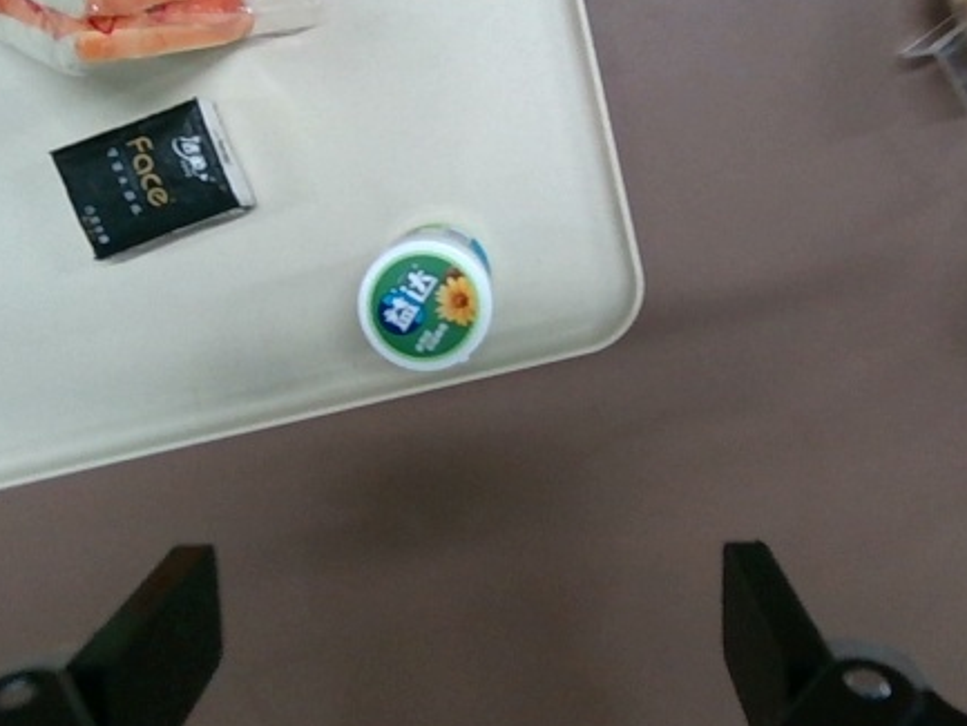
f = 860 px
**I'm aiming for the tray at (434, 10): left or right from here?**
Left, no doubt.

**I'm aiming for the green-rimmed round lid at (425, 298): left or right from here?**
Left, no doubt.

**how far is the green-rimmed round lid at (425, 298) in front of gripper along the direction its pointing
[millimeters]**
The green-rimmed round lid at (425, 298) is 187 millimeters ahead.

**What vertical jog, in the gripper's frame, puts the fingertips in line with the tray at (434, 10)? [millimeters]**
For the arm to point straight at the tray at (434, 10), its up/down shift in the gripper's own frame is 137 millimeters up.

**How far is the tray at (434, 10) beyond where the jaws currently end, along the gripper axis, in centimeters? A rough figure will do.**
Looks like 28 centimeters.

